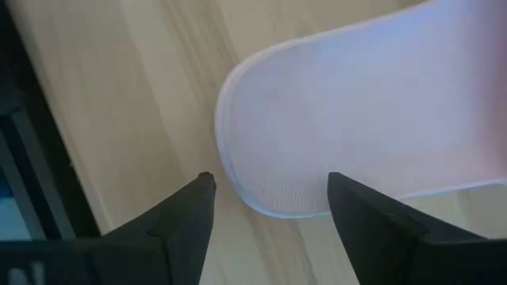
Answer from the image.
Tell me how far the end effector's fingertips are from the pink slide @ (368, 101). (in cm) Answer in JSON.
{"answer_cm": 6.2}

